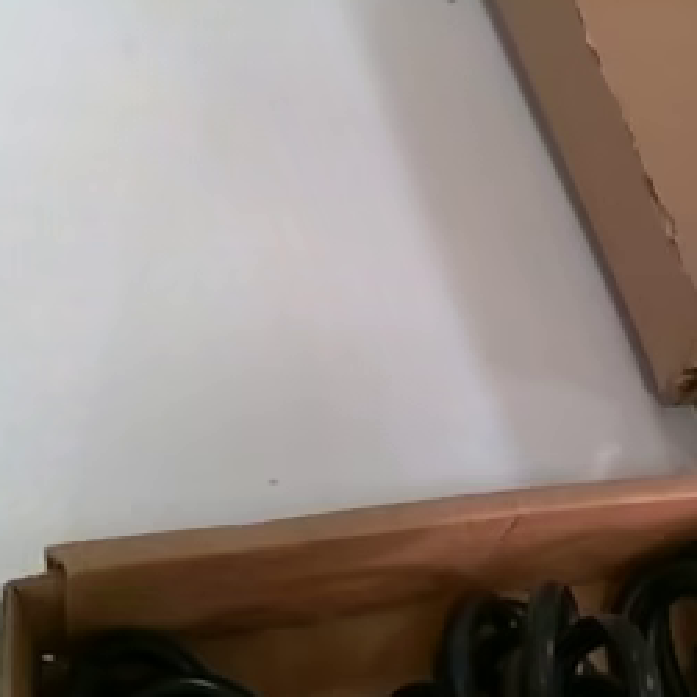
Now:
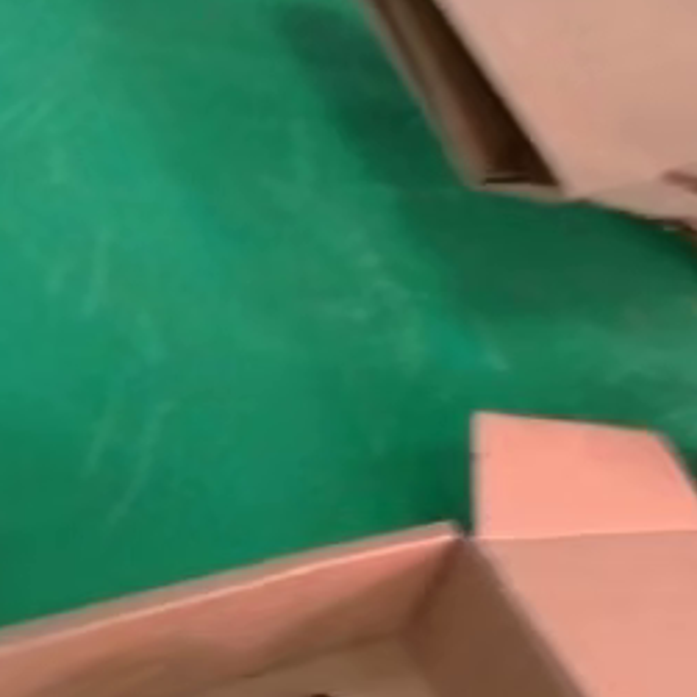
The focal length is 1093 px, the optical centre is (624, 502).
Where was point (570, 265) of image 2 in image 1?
out of view
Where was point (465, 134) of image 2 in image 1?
out of view
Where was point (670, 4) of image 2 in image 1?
out of view
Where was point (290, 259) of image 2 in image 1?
out of view
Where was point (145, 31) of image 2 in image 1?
out of view
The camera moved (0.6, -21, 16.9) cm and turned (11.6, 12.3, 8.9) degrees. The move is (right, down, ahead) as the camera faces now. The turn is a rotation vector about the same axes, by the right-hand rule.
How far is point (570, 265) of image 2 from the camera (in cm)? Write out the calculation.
Same point in image 1: out of view, so can't triangulate
Estimated depth ≈ 57.5 cm
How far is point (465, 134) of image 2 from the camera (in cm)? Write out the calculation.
Same point in image 1: out of view, so can't triangulate
Estimated depth ≈ 44.8 cm
